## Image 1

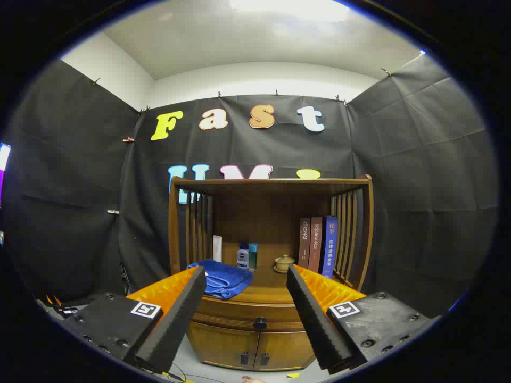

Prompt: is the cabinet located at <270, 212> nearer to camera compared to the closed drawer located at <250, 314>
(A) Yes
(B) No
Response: (B) No

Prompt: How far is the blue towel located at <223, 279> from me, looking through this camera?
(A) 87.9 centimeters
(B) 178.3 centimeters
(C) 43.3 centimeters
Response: (C) 43.3 centimeters

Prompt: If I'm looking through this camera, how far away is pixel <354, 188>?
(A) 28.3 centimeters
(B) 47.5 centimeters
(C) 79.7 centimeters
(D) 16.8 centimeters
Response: (B) 47.5 centimeters

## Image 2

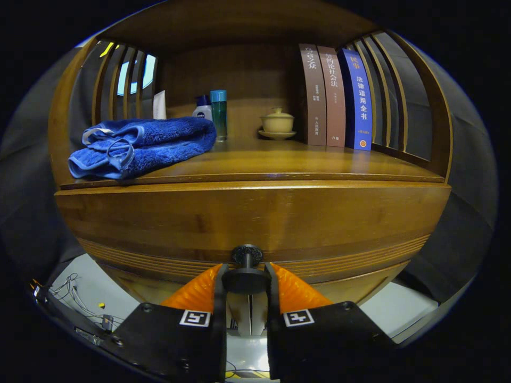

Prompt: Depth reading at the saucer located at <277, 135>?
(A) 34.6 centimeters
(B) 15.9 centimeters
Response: (A) 34.6 centimeters

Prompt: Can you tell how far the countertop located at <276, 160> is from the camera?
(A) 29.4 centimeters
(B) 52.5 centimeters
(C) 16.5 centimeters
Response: (C) 16.5 centimeters

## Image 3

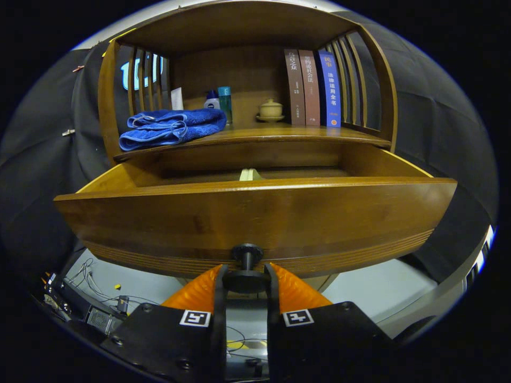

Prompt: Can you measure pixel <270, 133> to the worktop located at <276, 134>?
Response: 1.8 centimeters

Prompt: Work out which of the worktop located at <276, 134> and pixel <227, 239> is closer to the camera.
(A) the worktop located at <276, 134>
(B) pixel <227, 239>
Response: (B) pixel <227, 239>

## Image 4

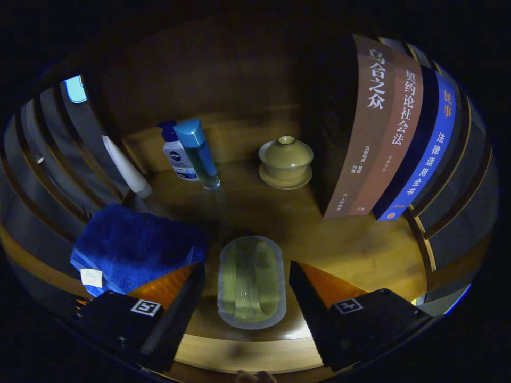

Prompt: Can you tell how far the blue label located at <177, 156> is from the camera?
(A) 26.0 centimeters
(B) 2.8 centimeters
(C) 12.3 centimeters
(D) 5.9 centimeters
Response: (A) 26.0 centimeters

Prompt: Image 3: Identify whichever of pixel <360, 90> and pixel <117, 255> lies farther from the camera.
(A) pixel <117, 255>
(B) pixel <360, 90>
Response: (B) pixel <360, 90>

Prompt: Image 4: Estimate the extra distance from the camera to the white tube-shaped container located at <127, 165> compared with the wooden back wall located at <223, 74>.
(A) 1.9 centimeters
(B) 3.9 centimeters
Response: (B) 3.9 centimeters

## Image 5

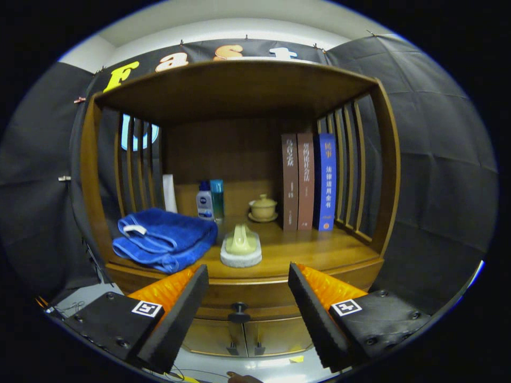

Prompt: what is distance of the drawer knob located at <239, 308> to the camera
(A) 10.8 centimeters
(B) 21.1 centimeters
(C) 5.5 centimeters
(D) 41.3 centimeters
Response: (B) 21.1 centimeters

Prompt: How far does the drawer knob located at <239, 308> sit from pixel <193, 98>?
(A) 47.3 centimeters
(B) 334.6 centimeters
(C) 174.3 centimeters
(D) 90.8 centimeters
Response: (A) 47.3 centimeters

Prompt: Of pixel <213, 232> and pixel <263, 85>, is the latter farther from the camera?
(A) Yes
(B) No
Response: (B) No

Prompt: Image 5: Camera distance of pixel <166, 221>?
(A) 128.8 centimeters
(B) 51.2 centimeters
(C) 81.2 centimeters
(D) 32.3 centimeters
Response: (D) 32.3 centimeters

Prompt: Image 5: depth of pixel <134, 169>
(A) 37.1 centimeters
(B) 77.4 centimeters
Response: (A) 37.1 centimeters

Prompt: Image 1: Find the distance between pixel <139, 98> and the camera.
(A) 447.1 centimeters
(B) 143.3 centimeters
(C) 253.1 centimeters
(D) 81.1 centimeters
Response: (B) 143.3 centimeters

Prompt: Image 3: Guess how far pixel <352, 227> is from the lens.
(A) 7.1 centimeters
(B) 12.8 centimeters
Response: (B) 12.8 centimeters

